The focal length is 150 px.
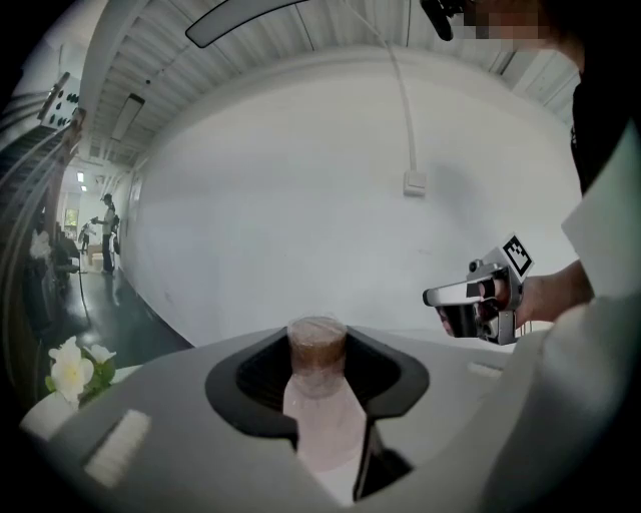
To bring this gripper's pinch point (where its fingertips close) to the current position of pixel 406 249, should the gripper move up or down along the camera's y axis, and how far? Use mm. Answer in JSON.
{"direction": "up", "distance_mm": 75}

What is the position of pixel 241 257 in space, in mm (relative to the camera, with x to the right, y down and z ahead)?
(-411, 9, 759)

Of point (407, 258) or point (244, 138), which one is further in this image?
point (244, 138)

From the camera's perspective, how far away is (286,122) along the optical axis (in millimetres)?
666

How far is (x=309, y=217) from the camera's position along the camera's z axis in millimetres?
653

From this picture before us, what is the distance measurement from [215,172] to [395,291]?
1223mm

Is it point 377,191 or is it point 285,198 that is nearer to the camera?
point 377,191

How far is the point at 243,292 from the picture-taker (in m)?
0.77

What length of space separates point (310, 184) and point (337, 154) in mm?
185

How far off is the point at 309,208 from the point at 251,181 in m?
0.38

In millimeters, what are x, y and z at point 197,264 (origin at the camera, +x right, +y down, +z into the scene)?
(-820, 59, 867)

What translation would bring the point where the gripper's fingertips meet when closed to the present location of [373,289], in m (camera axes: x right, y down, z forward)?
(0.216, 0.086, 0.483)

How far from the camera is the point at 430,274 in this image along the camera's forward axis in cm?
52.9

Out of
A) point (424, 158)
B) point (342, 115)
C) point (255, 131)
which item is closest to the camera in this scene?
point (424, 158)

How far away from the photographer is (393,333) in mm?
570

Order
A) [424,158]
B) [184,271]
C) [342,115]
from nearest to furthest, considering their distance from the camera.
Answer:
1. [424,158]
2. [342,115]
3. [184,271]

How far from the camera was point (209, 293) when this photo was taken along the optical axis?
845 mm

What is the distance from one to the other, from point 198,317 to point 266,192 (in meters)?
1.01

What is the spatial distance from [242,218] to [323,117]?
0.68 meters

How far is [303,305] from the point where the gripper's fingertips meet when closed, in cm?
59.7

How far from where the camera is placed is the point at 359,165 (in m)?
0.59

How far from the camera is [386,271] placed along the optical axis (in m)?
0.58

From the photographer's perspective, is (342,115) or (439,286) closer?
(439,286)

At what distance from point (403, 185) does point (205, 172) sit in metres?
1.21

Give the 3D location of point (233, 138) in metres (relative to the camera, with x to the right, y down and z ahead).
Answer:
(-0.552, -0.761, 0.763)

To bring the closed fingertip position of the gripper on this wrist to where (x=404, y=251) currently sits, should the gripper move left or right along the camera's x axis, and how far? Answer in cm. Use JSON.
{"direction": "right", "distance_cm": 33.4}

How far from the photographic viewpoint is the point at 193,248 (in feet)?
2.87
